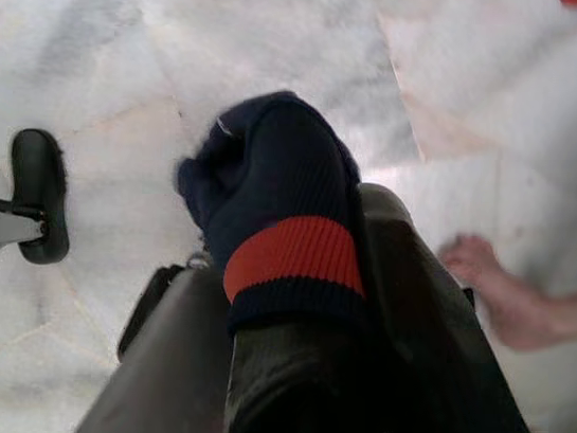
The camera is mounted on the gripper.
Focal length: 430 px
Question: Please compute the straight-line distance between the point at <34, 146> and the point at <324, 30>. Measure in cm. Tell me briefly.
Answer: Roughly 43.8 cm in a straight line.

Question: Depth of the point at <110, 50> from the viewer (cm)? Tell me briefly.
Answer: The camera is 58.5 cm from the point at <110, 50>.

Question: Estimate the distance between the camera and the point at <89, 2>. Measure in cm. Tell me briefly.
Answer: Estimated at 57.3 cm.

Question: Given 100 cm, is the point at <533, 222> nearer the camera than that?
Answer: Yes

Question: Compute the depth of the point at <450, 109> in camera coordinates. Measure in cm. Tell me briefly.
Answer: The camera is 63.6 cm from the point at <450, 109>.

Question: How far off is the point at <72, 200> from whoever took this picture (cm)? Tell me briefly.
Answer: Estimated at 61.3 cm.

